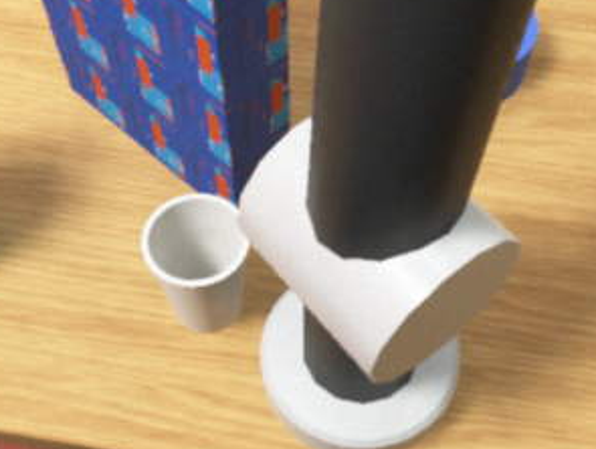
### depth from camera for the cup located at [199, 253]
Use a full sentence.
Relative to the camera, the cup located at [199, 253] sits at a depth of 62.5 cm.

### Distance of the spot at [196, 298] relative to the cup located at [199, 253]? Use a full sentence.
The segment joining the cup located at [199, 253] and the spot at [196, 298] has a length of 6.7 cm.

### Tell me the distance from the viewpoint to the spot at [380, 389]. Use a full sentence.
The picture puts the spot at [380, 389] at a depth of 54.7 cm.

